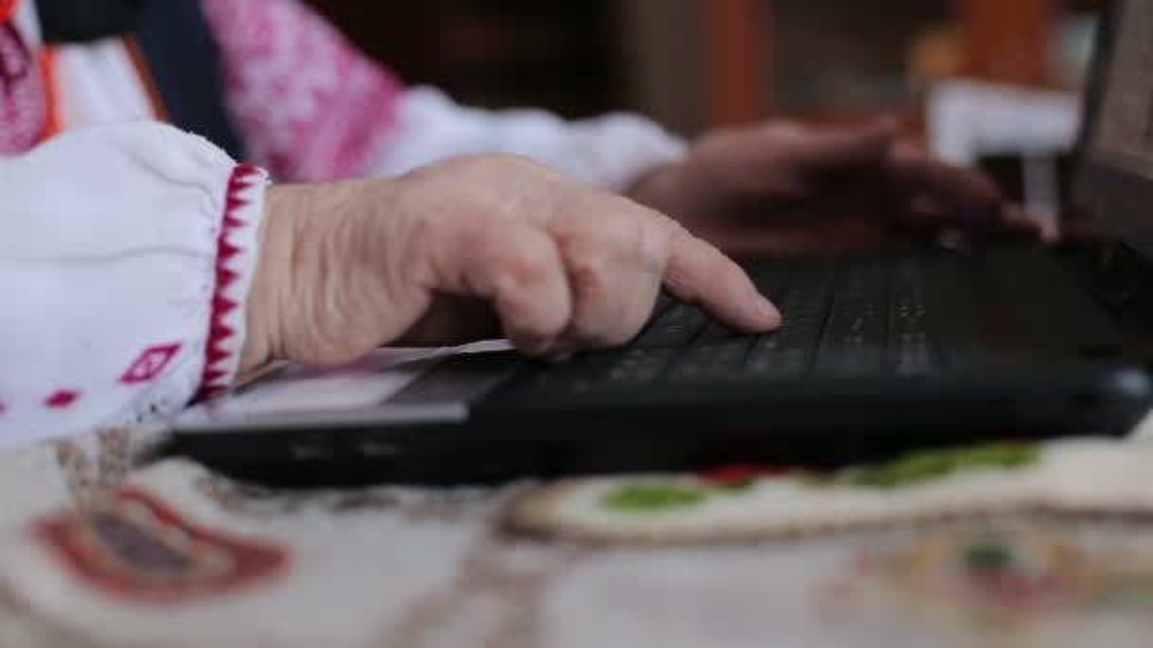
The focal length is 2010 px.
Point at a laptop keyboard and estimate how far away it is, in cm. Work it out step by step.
Position in the image: (814, 328)
Edges: (518, 385), (1064, 283)
Apparent size = √((1064 - 518)² + (385 - 283)²) = 555 px
Real size ≈ 16.4 cm
Depth = focal length × real size / apparent size = 2010 × 16.4 / 555 = 59.4 cm
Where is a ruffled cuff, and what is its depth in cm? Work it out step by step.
Position in the image: (232, 277)
Edges: (215, 393), (249, 165)
Apparent size = √((249 - 215)² + (393 - 165)²) = 231 px
Real size ≈ 6.8 cm
Depth = focal length × real size / apparent size = 2010 × 6.8 / 231 = 59.2 cm
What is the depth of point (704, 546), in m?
0.465
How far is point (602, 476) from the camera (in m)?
0.513
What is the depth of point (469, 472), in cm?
52.2
